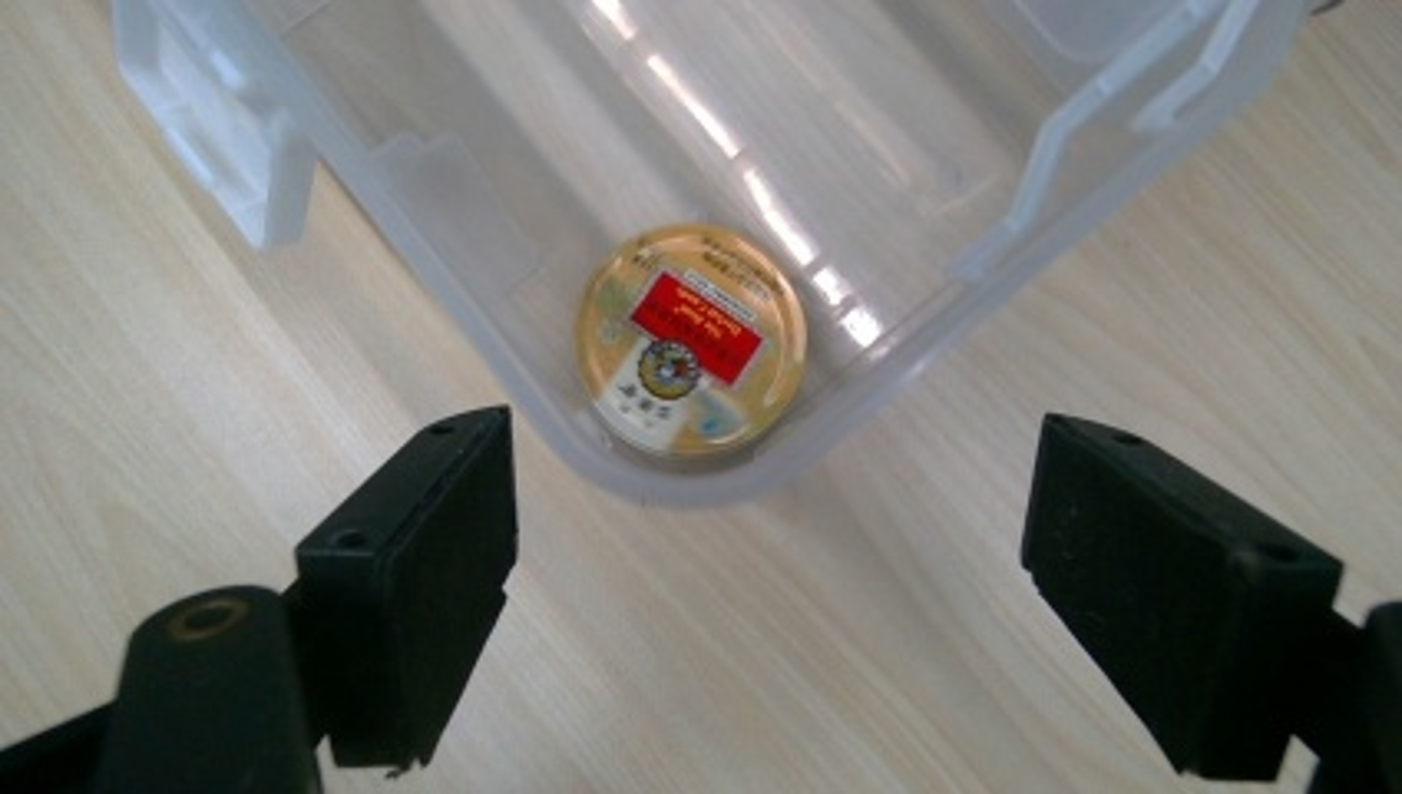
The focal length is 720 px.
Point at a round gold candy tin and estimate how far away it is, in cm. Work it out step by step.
Pixel: (692, 332)
Edges: (691, 226), (691, 458)
Apparent size = 458 - 226 = 232 px
Real size ≈ 7.1 cm
Depth = focal length * real size / apparent size = 720 * 7.1 / 232 = 22.0 cm
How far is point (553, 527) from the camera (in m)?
0.233
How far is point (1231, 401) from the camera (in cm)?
24.7
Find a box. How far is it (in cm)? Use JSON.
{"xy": [914, 137], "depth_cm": 25.3}
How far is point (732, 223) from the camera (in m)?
0.247
